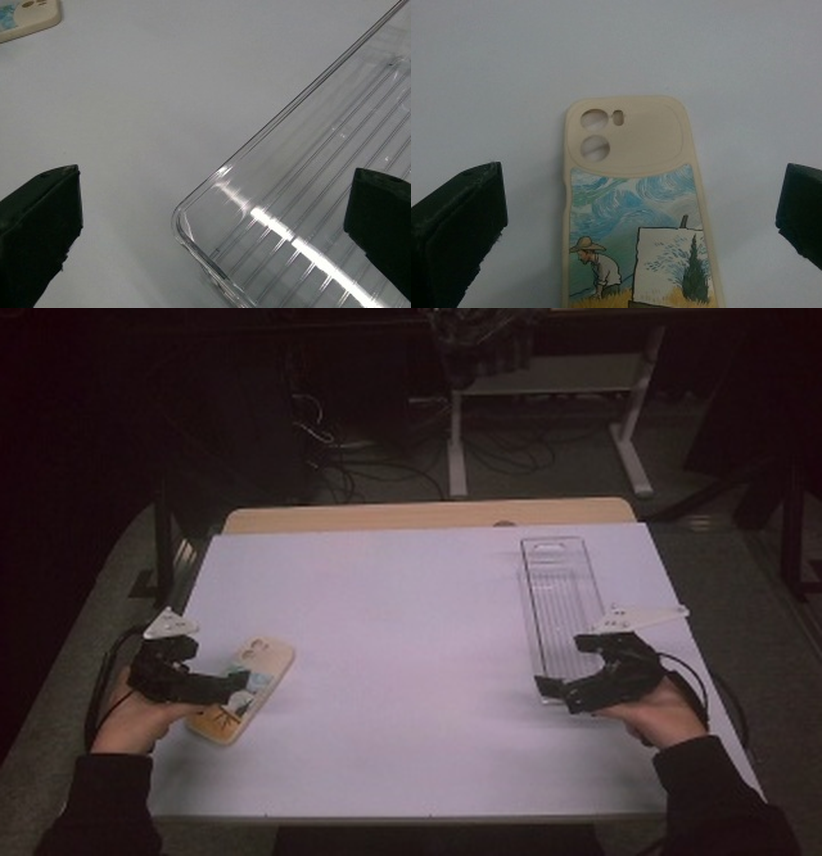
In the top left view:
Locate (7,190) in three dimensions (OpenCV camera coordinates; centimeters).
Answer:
(-16.1, 3.0, 21.4)

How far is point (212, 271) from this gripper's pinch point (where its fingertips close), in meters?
0.04

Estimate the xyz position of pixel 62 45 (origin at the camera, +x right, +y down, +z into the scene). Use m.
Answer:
(-0.173, -0.132, 0.324)

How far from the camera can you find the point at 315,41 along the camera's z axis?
0.27 metres

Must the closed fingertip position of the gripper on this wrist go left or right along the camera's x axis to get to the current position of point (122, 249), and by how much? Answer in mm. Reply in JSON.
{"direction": "left", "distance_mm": 54}

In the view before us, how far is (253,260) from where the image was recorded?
6.55 inches

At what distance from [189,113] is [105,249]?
125 mm

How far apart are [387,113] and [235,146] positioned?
0.377ft

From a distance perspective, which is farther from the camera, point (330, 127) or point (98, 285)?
point (330, 127)

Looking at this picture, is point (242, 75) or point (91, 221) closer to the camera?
point (91, 221)

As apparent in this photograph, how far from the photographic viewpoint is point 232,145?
215 mm

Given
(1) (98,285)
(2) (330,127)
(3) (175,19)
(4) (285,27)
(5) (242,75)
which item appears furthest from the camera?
(3) (175,19)

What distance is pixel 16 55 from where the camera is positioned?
326 mm

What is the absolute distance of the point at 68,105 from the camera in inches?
10.33

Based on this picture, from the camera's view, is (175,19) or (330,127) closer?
(330,127)

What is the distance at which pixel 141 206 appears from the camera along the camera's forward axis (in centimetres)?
19.4

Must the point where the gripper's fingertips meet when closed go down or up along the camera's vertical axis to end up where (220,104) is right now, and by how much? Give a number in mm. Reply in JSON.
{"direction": "up", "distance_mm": 49}

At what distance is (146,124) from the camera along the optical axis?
23.7 cm

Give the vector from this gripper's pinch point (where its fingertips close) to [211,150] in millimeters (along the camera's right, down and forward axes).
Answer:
(4, -9, 101)

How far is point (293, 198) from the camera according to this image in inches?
7.33

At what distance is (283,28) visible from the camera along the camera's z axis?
28.9 centimetres

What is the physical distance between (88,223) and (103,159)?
5.4 cm

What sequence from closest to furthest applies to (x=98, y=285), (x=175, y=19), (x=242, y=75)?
(x=98, y=285), (x=242, y=75), (x=175, y=19)

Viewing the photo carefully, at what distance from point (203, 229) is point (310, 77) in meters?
0.16

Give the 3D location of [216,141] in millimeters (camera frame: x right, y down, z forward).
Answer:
(8, -9, 218)

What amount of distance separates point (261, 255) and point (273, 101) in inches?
4.94

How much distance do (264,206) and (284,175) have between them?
2.7cm
